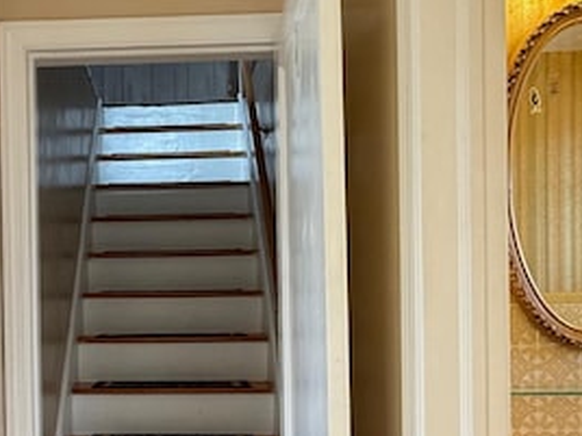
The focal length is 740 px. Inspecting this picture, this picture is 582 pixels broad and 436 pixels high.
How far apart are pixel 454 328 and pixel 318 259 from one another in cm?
26

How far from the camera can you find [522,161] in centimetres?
209

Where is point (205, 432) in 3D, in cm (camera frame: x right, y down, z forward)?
(-35, 90, 301)

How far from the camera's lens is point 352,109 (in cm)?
174

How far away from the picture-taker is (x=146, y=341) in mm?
3236

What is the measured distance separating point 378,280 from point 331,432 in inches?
14.5

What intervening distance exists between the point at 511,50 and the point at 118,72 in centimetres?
358

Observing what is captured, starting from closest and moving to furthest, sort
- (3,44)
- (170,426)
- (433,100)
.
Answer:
(433,100)
(3,44)
(170,426)

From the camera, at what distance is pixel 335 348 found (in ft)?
4.08

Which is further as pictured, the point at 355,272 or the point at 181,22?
the point at 181,22

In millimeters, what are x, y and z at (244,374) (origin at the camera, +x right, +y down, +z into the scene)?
(-205, 697, 3278)

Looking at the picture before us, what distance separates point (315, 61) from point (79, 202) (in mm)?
2569

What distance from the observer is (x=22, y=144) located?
1936mm

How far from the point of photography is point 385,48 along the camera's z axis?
148 centimetres

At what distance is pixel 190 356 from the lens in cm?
328

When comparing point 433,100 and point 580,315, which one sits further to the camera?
point 580,315

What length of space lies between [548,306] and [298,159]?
0.81 m

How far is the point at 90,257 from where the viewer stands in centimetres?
370

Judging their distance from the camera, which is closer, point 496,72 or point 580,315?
point 496,72

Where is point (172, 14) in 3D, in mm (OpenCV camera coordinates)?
(-323, -536, 2051)

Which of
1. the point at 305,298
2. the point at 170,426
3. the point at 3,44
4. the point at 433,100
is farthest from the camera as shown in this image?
the point at 170,426

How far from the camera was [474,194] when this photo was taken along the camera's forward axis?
127 centimetres

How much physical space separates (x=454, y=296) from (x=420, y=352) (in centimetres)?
11
